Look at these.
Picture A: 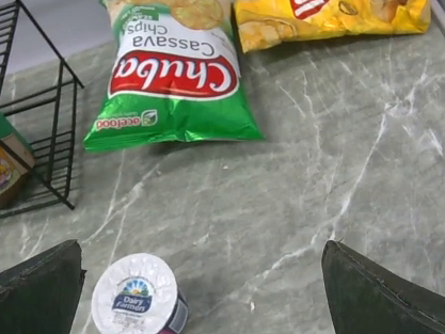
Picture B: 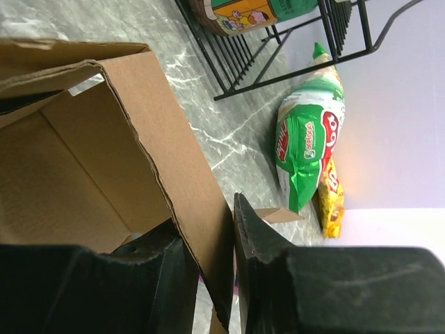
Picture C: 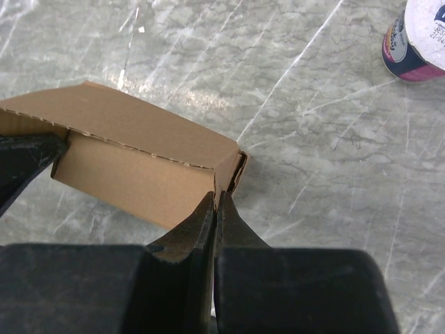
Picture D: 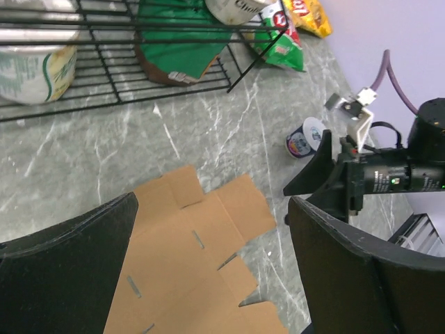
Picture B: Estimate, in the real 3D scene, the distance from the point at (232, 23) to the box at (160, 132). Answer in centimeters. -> 23.4 centimetres
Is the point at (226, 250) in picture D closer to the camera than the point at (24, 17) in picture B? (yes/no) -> no
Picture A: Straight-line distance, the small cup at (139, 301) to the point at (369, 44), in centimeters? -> 38.5 centimetres
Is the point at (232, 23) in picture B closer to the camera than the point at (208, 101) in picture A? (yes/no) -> yes
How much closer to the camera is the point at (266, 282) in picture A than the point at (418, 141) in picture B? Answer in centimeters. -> 16.7 centimetres
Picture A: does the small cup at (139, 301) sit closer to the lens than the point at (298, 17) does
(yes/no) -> yes
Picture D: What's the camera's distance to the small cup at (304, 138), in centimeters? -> 49.6 centimetres
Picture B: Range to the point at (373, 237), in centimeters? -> 62.3 centimetres
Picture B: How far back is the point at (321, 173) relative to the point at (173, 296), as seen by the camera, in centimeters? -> 31.7 centimetres
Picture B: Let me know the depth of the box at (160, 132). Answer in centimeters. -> 9.2 centimetres
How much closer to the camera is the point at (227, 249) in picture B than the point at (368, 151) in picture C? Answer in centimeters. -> 12.4 centimetres
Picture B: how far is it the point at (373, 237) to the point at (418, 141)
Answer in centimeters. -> 23.3 centimetres
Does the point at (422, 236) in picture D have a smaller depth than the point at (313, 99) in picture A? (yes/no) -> no
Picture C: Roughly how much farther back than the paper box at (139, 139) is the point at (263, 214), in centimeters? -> 11.6 centimetres
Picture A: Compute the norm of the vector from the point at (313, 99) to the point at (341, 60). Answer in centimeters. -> 6.5 centimetres
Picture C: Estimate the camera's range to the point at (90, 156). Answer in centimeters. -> 16.9 centimetres
